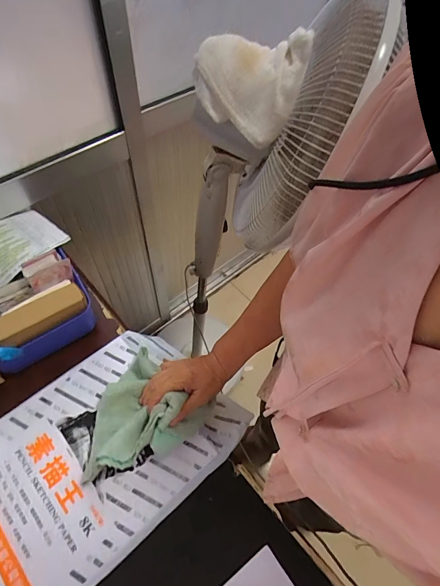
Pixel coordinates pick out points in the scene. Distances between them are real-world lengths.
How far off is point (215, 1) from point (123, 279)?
2.623 ft

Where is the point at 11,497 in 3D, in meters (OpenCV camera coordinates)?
(-0.287, 0.282, 0.483)

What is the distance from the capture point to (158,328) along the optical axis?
1408 millimetres

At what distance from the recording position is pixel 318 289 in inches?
11.84

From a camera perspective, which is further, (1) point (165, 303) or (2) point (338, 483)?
(1) point (165, 303)

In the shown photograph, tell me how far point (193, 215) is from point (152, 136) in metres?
0.403

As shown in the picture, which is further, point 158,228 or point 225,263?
point 225,263

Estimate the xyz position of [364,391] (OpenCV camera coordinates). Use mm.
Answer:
(106, 72, 257)

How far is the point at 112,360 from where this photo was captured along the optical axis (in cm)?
60.1

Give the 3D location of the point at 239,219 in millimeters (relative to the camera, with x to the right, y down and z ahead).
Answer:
(33, -127, 607)

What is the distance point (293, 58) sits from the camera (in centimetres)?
50.4

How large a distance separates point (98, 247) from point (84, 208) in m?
0.177

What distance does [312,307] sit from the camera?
0.299 metres

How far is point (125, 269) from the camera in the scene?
1.152 meters

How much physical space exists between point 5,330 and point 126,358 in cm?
18.9

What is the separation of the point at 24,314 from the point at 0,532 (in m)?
0.289

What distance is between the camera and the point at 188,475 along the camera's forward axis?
0.512 m

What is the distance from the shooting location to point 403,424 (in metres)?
0.231

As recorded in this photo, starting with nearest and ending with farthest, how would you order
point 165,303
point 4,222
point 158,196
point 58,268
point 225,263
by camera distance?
point 58,268
point 4,222
point 158,196
point 165,303
point 225,263

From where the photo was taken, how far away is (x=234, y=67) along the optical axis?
51.1 cm

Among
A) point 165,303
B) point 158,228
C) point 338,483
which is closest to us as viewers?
point 338,483

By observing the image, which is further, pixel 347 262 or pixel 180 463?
pixel 180 463

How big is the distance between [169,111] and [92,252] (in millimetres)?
441
